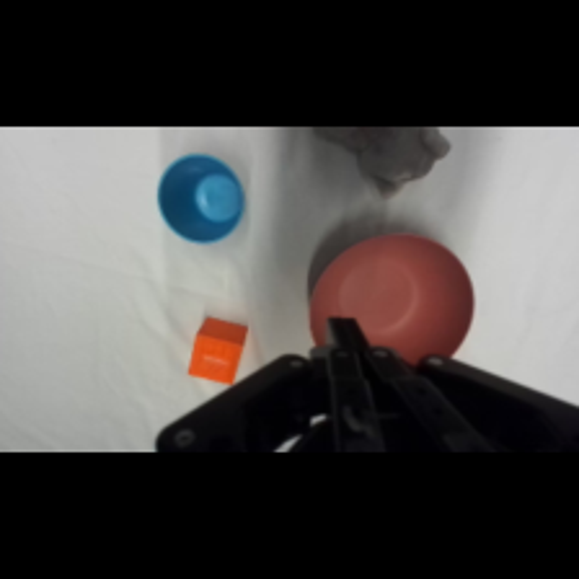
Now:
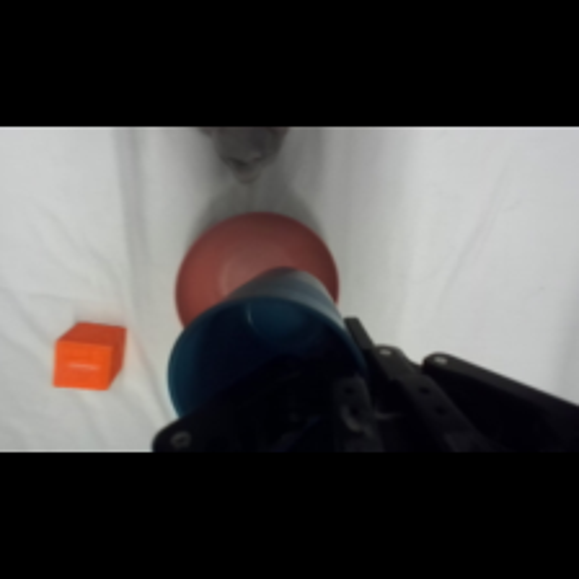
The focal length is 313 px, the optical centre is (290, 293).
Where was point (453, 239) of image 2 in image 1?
out of view
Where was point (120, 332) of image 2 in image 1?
[242, 330]
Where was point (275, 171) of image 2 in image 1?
[412, 190]
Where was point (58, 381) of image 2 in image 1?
[192, 370]
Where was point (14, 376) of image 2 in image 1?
[148, 358]
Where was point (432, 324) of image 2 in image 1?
[554, 360]
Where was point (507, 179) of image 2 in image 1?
out of view
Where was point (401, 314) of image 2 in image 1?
[521, 345]
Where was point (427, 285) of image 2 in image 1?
[556, 319]
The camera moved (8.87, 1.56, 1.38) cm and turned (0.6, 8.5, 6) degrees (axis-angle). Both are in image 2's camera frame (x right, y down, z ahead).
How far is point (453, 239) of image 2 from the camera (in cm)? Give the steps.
Match in image 1: out of view, so can't triangulate
Depth ≈ 41.3 cm
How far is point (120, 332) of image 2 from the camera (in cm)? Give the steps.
Match in image 1: (242, 330)
Lens distortion: small
With the camera's turn undone = (242, 330) rotated by (-0.6, -8.5, -6) degrees = (198, 342)
Parallax in x = 198 − 120 = 78 px
Pixels from centre = 198 − 290 = -92 px
Depth = (focal length × move right − pixels from centre × move ahead) / parallax = (313 × 8.87 − (-92) × 1.38) / 78 = (2776.31 − (-126.96)) / 78 = 2903.27 / 78 = 37.2 cm
